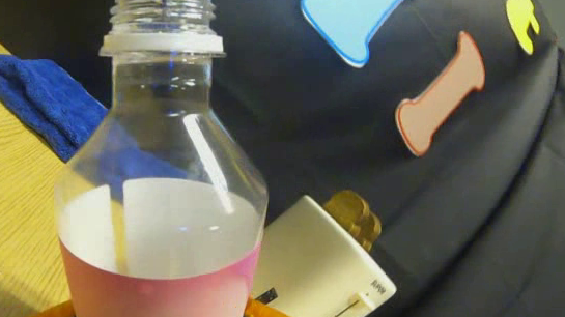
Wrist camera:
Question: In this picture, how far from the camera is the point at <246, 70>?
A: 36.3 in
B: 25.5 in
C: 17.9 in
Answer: C

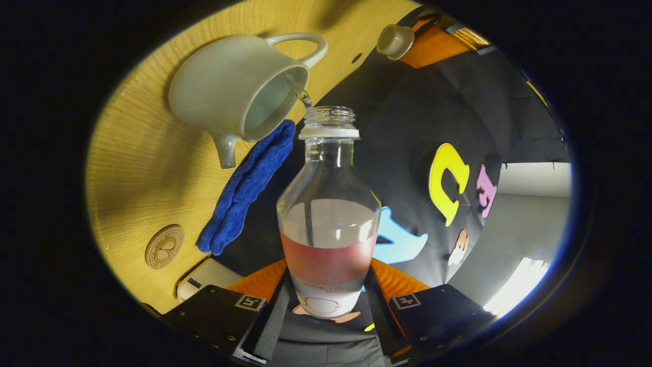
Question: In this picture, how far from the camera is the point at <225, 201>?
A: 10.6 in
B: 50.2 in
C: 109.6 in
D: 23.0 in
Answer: A

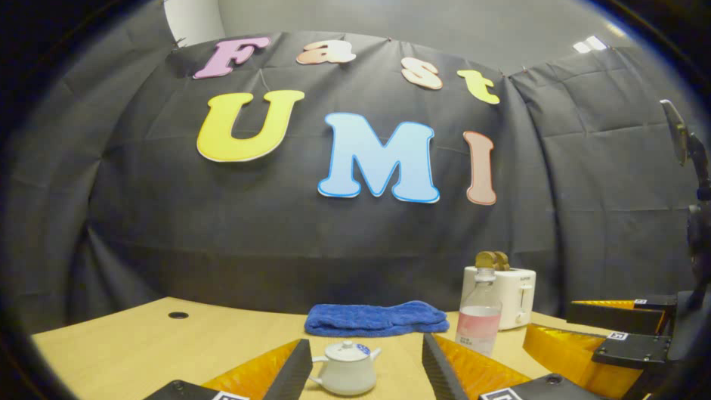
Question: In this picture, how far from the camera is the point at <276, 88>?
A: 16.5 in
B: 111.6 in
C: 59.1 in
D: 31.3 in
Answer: D

